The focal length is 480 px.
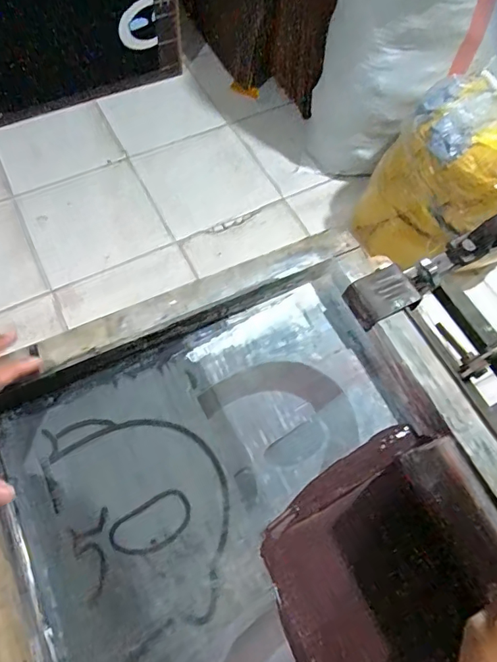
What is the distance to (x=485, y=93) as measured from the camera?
4.147 ft

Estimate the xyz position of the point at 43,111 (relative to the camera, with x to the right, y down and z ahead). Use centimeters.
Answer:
(-77.6, -83.3, 173.0)

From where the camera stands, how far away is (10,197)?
1.528m

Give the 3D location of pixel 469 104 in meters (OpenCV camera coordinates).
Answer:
(0.579, -0.596, 1.239)

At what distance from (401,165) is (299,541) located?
117.5 cm

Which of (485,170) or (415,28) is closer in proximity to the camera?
(485,170)

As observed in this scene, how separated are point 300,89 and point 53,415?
172.9cm

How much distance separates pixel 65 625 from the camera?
432 mm

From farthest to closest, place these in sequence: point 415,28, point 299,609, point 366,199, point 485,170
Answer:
1. point 366,199
2. point 415,28
3. point 485,170
4. point 299,609

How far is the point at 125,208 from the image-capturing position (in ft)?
5.436

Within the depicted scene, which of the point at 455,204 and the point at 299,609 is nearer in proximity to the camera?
the point at 299,609

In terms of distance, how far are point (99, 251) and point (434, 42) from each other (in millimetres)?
1202

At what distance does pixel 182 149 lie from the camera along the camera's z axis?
1.765 m

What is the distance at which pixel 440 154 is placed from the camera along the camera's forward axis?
1213 millimetres

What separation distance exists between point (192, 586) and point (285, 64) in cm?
193.7

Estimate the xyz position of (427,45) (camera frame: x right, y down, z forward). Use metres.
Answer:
(0.515, -0.821, 1.334)

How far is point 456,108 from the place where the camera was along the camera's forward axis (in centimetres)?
123.4

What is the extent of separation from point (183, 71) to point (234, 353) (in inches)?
70.71

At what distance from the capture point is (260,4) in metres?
1.782

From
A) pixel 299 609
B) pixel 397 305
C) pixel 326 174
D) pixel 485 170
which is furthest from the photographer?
pixel 326 174

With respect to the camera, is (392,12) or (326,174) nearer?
(392,12)

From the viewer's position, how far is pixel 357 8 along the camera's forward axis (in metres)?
1.326

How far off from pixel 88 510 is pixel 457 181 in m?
1.152
